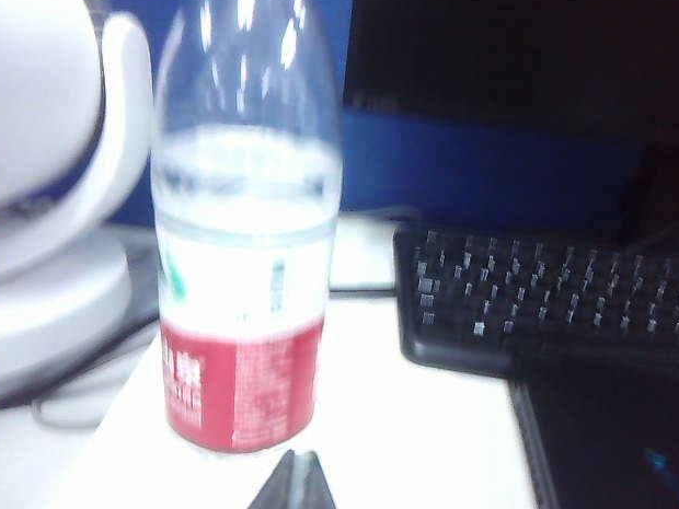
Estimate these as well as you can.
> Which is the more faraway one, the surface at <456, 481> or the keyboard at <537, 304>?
That would be the keyboard at <537, 304>.
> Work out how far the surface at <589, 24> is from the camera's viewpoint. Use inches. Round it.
It's roughly 13 in from the lens.
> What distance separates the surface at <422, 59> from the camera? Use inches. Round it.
That's 13 in.
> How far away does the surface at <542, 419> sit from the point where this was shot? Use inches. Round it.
9 in from the camera.
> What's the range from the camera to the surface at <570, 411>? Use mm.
It's 244 mm away.
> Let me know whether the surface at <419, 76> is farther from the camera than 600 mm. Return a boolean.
false
